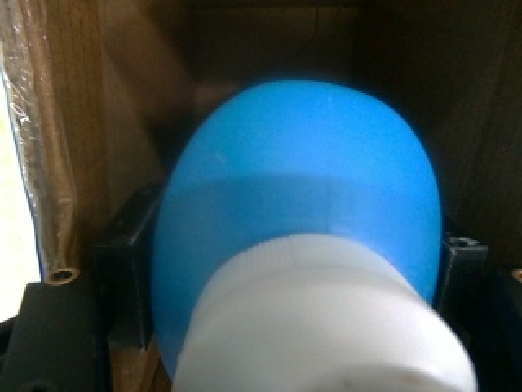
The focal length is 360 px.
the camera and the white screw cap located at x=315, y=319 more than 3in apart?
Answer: nope
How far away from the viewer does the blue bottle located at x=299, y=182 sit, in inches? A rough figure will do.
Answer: 3in
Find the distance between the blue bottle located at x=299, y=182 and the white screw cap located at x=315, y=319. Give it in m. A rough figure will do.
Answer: 0.03m
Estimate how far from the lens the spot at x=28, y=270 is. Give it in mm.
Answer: 269mm
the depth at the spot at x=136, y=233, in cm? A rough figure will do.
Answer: 8cm
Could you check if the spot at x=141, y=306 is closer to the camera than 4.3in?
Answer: yep
